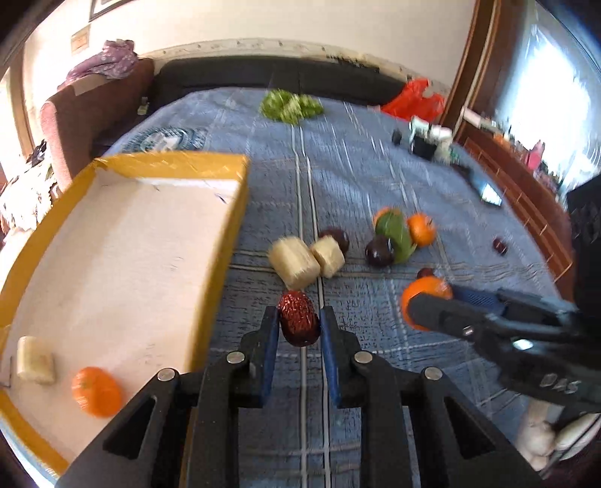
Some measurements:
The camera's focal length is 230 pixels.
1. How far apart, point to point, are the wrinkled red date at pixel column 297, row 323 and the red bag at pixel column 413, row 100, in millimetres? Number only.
1261
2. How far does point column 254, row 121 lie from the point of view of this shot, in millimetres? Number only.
384
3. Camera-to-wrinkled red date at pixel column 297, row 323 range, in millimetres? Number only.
113
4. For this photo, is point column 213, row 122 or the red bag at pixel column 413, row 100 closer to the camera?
point column 213, row 122
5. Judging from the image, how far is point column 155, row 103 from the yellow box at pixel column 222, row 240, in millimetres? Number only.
1623
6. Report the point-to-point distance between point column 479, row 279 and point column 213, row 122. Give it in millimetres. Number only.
509
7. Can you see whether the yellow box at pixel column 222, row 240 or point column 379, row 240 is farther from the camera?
point column 379, row 240
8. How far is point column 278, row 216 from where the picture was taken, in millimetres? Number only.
233
